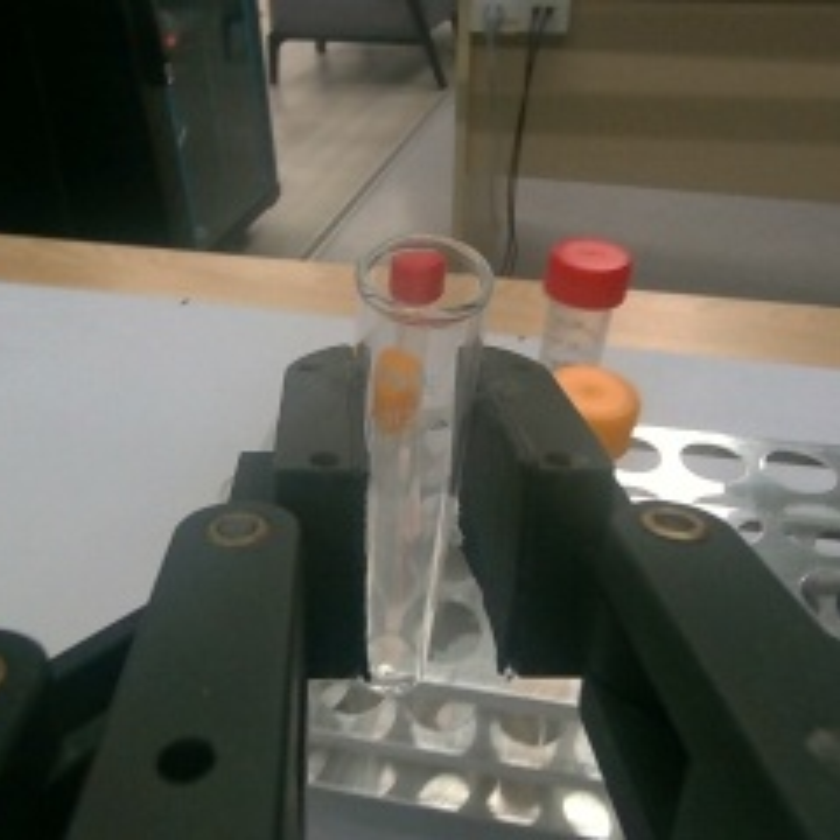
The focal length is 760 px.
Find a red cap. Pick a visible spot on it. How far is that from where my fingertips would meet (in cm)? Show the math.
Where the fingertips would meet: at (416, 464), depth ≈ 11.2 cm
Red cap: at (586, 281), depth ≈ 19.1 cm
Forward = object depth - fingertip depth = 19.1 - 11.2 = 7.9 cm
Right of the fingertips ≈ 4.9 cm
Down from the fingertips ≈ -4.1 cm
Distance = √(forward² + right² + down²) = √(7.9² + 4.9² + (-4.1)²) = 10.2 cm
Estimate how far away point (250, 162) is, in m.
1.96
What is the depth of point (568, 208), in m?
2.20
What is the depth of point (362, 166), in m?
2.55
